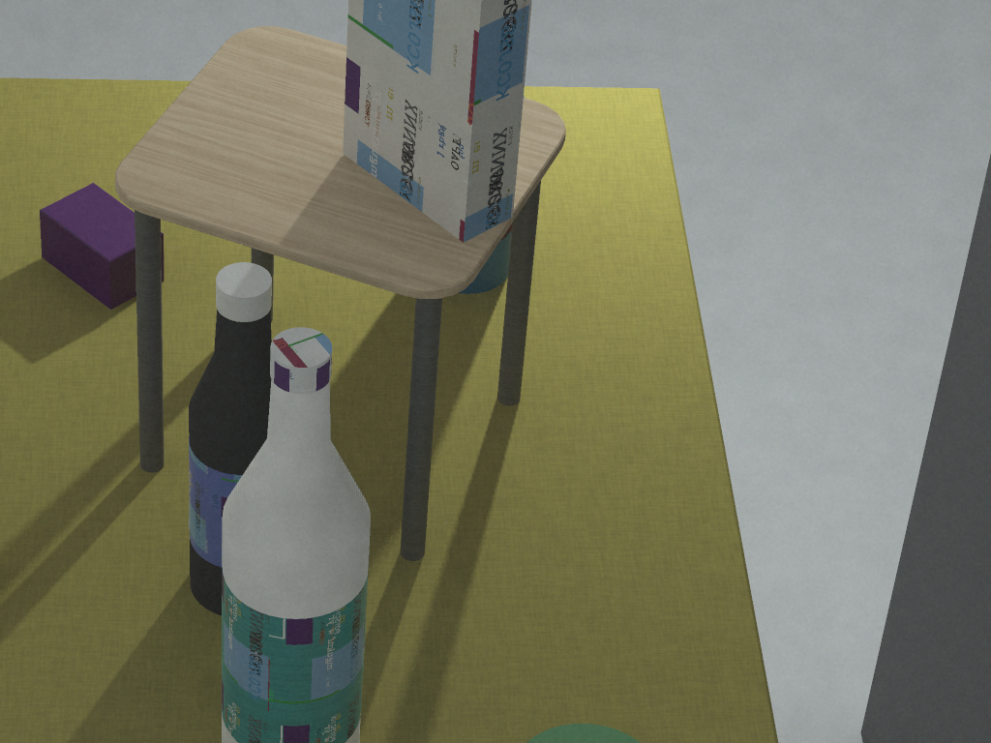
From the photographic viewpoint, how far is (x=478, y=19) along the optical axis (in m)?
1.494

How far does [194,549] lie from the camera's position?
1652 millimetres

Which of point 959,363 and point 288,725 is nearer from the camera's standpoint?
point 288,725

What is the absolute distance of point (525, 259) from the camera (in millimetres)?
1744

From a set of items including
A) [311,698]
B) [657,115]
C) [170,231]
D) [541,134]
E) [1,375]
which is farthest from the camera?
[657,115]

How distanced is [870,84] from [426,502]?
1.803m

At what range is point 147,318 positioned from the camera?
65.87 inches

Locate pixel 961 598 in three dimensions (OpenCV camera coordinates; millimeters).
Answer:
(366, 178, 2246)

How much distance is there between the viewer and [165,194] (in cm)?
160.7

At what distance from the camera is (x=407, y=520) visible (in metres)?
1.691

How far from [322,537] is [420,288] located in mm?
183

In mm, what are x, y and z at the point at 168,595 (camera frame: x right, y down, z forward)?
(-191, 131, 1678)

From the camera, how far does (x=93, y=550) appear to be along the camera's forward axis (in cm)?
170.1

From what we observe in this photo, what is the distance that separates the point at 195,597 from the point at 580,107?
0.561 meters

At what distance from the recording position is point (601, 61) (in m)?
3.371

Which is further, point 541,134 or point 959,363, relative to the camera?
point 959,363

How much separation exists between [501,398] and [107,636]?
1.032 ft
